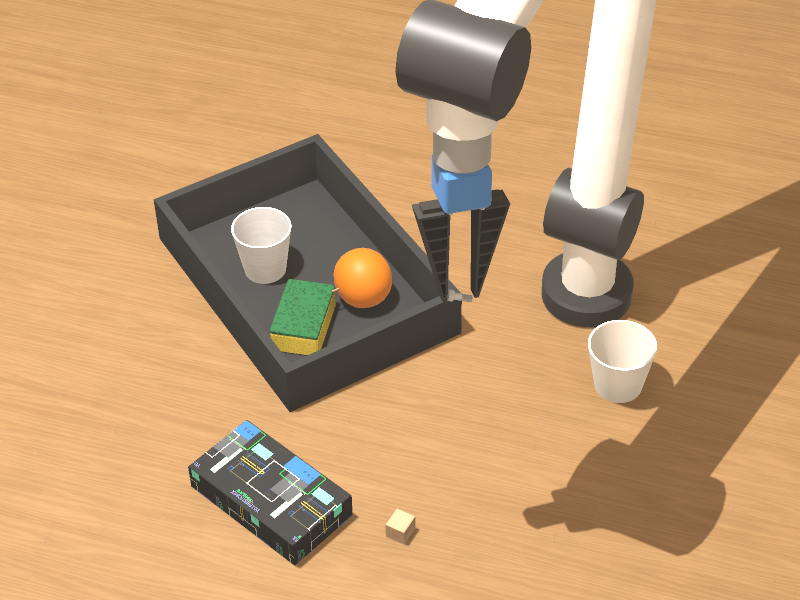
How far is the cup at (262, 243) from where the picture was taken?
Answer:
About 7.9 feet.
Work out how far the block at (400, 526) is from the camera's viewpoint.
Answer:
About 6.8 feet.
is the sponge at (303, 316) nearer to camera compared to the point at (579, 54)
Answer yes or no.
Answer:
Yes.
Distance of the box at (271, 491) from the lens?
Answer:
About 6.9 feet.
